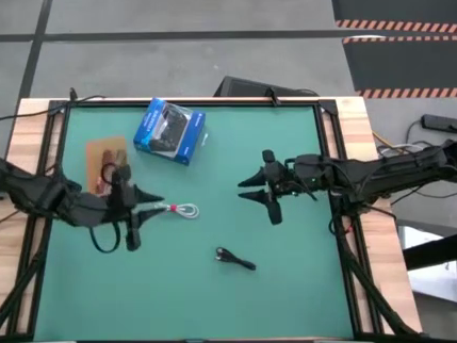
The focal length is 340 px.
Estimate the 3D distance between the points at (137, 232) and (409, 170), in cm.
59.8
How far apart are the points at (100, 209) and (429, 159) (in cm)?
69.1
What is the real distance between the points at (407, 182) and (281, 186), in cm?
33.1
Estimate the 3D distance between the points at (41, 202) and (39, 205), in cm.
0.5
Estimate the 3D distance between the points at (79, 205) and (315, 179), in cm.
49.3
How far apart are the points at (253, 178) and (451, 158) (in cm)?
43.8
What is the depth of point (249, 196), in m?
0.84
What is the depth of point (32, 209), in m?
0.90
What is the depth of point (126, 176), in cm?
74.7
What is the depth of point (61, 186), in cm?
68.1
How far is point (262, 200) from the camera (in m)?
0.84
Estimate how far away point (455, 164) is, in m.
0.74
